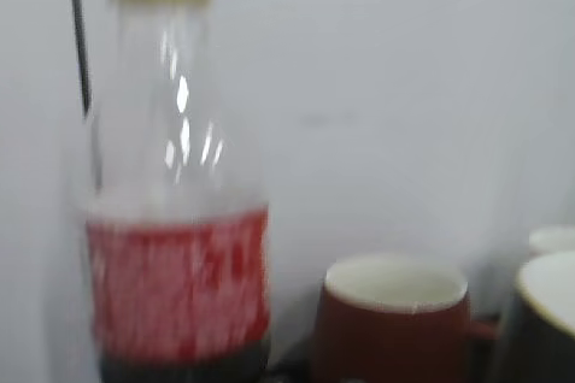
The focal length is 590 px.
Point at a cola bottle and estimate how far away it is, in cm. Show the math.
Location: (175, 204)
Edges: (86, 242), (266, 238)
Span in the image = sqrt((266 - 86)^2 + (242 - 238)^2) = 180 px
Physical span ≈ 5.3 cm
Distance from the camera = focal length * physical span / span in the image = 590 * 5.3 / 180 = 17.4 cm
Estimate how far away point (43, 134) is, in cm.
29.1
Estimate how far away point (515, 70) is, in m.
0.42
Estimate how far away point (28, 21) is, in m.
0.28
